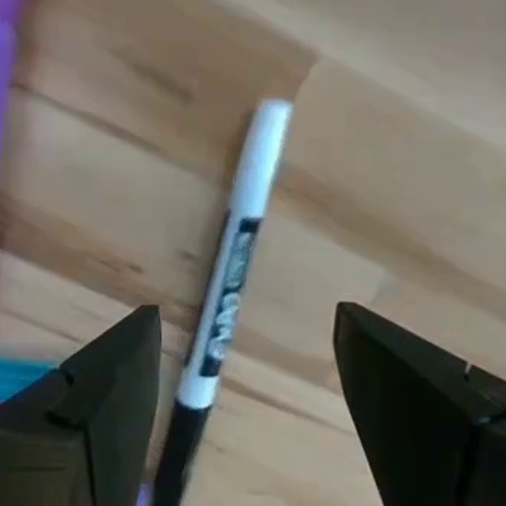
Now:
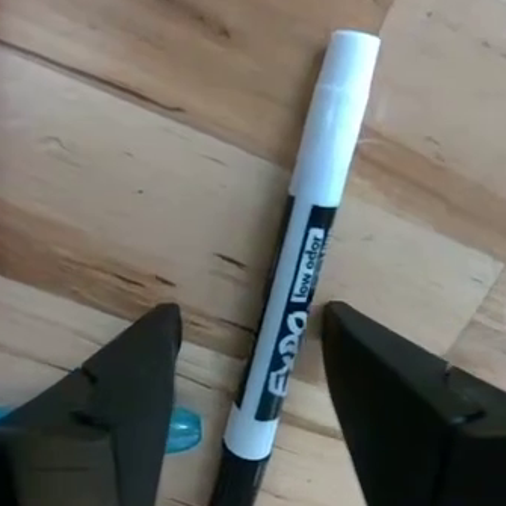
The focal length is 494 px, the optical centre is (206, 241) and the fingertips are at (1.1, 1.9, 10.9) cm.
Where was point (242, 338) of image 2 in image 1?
[189, 313]
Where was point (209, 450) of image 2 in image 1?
[164, 403]
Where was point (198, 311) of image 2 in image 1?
[159, 293]
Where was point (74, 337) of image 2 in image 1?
[69, 304]
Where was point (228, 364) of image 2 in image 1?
[181, 335]
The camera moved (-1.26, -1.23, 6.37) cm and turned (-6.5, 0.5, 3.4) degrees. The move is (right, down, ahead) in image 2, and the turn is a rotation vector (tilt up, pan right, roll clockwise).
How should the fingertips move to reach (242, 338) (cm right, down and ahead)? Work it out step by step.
In image 1: (189, 313)
Lens distortion: small
Without the rotation = (189, 313) rotated by (6.5, -0.5, -3.4) degrees = (187, 258)
Disparity in y = 258 − 338 = -80 px
Pixels from centre = 258 − 241 = 17 px
Depth = (focal length × move down − pixels from centre × move ahead) / disparity = (494 × (-1.23) − 17 × 6.37) / (-80) = (-607.62 − 108.29) / (-80) = -715.91 / (-80) = 8.9 cm
Right of the camera = (x − centre x) × depth / focal length = (242 − 206) × 8.9 / 494 = 0.6 cm
Down from the camera = (y − centre y) × depth / focal length = (338 − 241) × 8.9 / 494 = 1.7 cm
From the fingertips = (right, down, depth) − fingertips = (0.6, 1.7, 8.9) − (1.1, 1.9, 10.9) = (-0.5, -0.2, -2.0) cm
Is that point where the fingertips would close? yes
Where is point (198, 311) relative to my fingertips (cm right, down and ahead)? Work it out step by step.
In image 1: (159, 293)
Lens distortion: small
Without the rotation = (159, 293) rotated by (6.5, -0.5, -3.4) degrees = (156, 240)
Disparity in y = 240 − 311 = -71 px
Pixels from centre = 240 − 241 = -1 px
Depth = (focal length × move down − pixels from centre × move ahead) / disparity = (494 × (-1.23) − (-1) × 6.37) / (-71) = (-607.62 − (-6.37)) / (-71) = -601.25 / (-71) = 8.5 cm
Right of the camera = (x − centre x) × depth / focal length = (198 − 206) × 8.5 / 494 = -0.1 cm
Down from the camera = (y − centre y) × depth / focal length = (311 − 241) × 8.5 / 494 = 1.2 cm
From the fingertips = (right, down, depth) − fingertips = (-0.1, 1.2, 8.5) − (1.1, 1.9, 10.9) = (-1.2, -0.7, -2.4) cm
Is that point where the fingertips would close? maybe
